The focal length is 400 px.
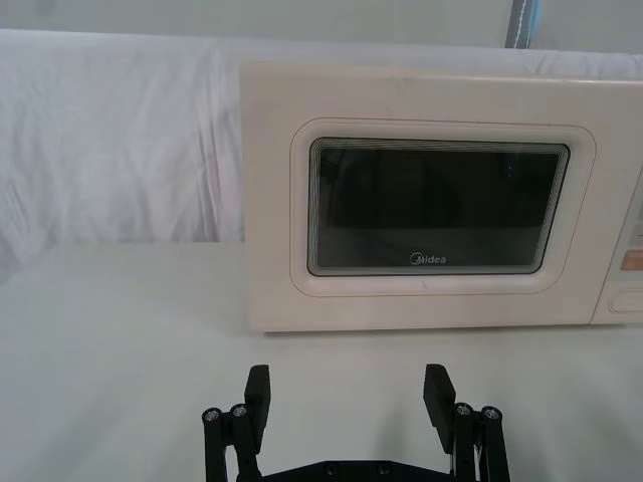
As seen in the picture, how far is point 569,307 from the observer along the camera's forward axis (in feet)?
1.327

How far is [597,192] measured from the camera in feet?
1.165

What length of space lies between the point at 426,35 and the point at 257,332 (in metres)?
0.745

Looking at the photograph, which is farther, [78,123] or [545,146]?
[78,123]

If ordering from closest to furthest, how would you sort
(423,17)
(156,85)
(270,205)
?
(270,205) → (156,85) → (423,17)

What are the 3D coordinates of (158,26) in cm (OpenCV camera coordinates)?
(-33.1, -42.9, 78.6)

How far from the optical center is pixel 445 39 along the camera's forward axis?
2.783ft

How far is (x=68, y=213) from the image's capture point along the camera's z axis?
0.653m

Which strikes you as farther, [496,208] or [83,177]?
[83,177]

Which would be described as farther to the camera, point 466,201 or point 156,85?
point 156,85

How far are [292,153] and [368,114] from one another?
66 mm

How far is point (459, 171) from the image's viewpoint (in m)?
0.343

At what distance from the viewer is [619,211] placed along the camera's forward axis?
36.4 cm

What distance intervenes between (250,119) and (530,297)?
31.7cm

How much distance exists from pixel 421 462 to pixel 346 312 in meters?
0.145

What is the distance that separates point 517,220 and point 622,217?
98 millimetres

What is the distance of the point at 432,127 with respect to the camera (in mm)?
319

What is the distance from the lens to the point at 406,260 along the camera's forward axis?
375 millimetres

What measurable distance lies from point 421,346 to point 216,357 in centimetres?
19.9

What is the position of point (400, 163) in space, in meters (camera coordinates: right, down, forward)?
(0.064, -0.066, 0.335)

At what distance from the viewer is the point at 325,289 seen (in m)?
0.372

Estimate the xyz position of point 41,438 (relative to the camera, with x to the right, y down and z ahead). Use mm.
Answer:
(-210, 146, 293)

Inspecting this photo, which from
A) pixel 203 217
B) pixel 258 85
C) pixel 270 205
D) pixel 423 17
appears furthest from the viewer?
pixel 423 17
